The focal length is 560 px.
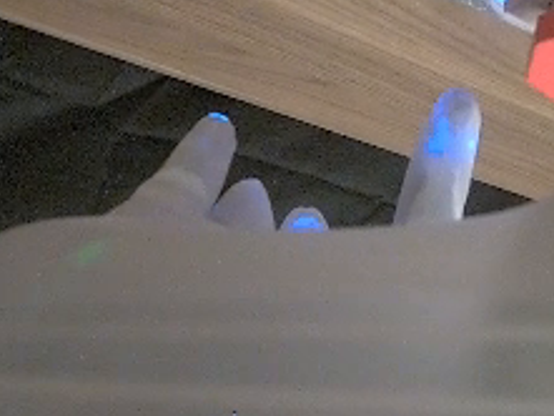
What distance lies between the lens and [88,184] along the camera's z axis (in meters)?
0.540

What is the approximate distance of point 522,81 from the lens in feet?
1.424

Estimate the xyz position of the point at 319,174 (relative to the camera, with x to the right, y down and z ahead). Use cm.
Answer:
(4.9, -3.4, 59.4)

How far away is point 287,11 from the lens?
1.401 feet

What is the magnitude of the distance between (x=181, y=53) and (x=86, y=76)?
0.096m

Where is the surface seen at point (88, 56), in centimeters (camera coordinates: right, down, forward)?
(-17.2, -13.4, 55.5)

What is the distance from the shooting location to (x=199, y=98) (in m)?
0.575

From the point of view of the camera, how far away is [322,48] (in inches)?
18.26

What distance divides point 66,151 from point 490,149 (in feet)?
1.357

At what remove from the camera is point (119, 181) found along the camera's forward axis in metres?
0.547

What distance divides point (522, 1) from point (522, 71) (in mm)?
292

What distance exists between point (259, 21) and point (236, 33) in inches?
1.24

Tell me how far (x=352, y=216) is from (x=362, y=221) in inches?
0.53

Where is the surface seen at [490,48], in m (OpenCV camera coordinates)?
(0.167, -0.115, 0.408)

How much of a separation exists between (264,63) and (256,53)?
16 millimetres

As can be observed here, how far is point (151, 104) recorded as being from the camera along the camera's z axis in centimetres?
56.7

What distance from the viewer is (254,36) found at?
47.1 cm

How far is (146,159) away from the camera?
0.556 m
